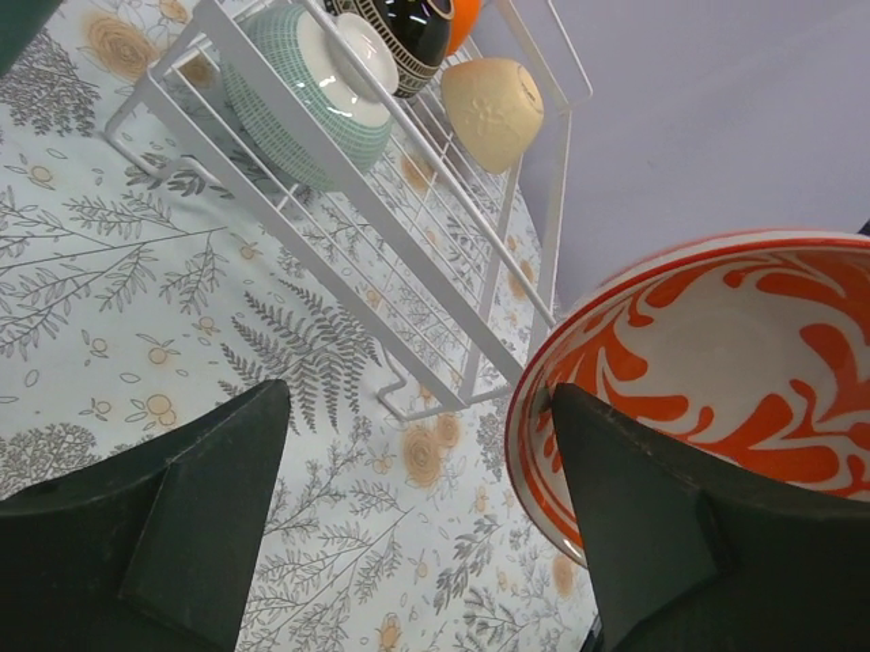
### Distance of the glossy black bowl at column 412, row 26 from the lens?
~37.8 cm.

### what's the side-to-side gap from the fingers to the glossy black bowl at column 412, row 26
0.9 cm left.

